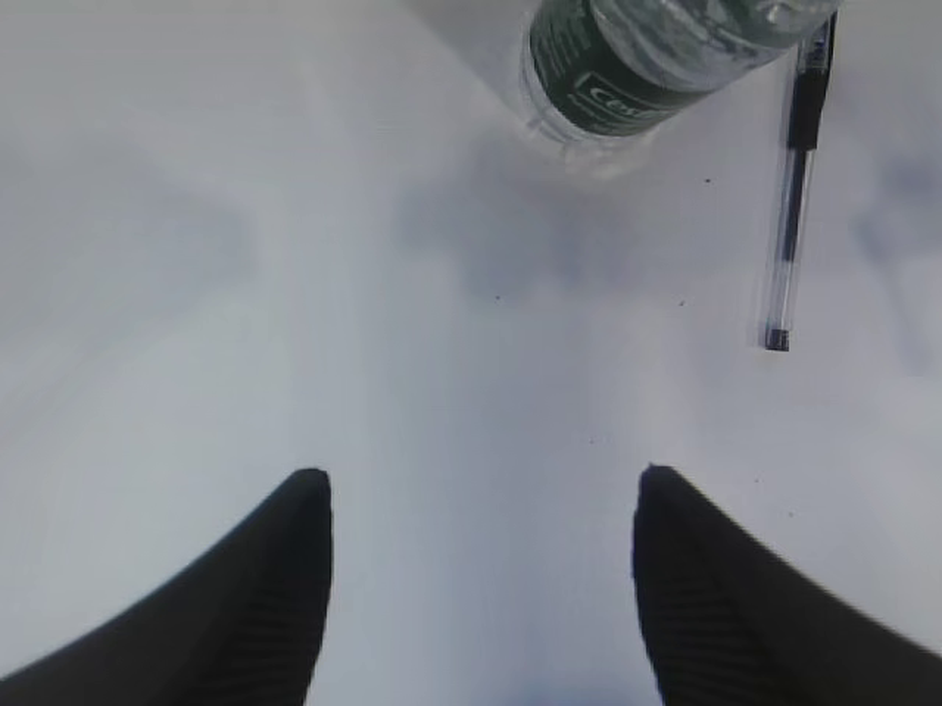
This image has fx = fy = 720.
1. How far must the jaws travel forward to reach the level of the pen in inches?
8.6
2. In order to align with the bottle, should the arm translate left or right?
right
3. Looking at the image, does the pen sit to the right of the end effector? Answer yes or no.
yes
